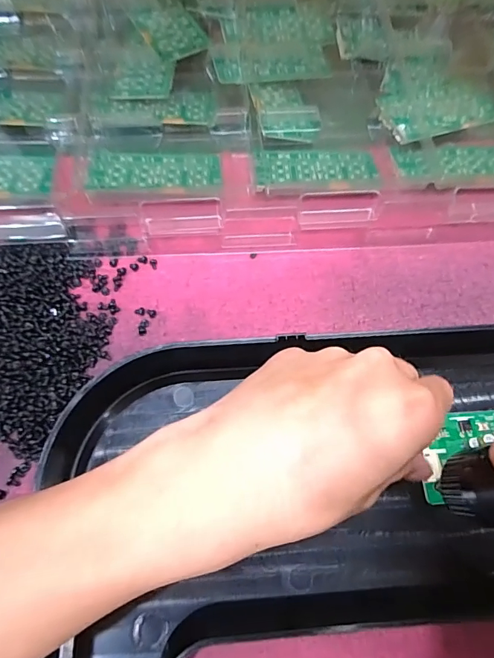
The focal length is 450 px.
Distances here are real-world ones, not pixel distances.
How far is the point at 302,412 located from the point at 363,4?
15.66 inches

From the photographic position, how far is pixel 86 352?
0.897 feet

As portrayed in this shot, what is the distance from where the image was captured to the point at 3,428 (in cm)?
25.1

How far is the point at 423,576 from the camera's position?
23.5 centimetres

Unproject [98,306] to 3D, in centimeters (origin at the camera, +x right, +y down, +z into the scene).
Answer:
(-9.5, -1.4, 28.7)

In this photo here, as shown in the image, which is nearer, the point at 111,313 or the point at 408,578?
the point at 408,578

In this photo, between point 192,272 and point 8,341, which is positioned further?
point 192,272

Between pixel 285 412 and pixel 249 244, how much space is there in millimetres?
171

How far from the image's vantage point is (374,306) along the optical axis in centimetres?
29.6

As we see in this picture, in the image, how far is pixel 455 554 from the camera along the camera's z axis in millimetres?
236

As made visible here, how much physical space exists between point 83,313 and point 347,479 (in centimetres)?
19.9

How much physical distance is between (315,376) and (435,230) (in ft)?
0.64

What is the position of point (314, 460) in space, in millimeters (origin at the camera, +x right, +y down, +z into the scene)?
(23, 46, 157)

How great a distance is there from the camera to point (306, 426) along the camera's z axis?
162 mm

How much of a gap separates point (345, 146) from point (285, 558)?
0.951 ft

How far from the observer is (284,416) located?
6.50 inches

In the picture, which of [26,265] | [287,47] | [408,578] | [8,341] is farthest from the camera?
[287,47]

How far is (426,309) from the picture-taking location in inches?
11.75

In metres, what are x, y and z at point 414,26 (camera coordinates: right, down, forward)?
(0.150, -0.271, 0.403)

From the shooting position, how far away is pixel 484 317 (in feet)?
0.98

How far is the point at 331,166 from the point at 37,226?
0.686ft

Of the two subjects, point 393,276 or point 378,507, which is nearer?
point 378,507

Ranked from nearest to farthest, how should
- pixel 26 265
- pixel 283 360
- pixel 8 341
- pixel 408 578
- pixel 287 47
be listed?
pixel 283 360 → pixel 408 578 → pixel 8 341 → pixel 26 265 → pixel 287 47
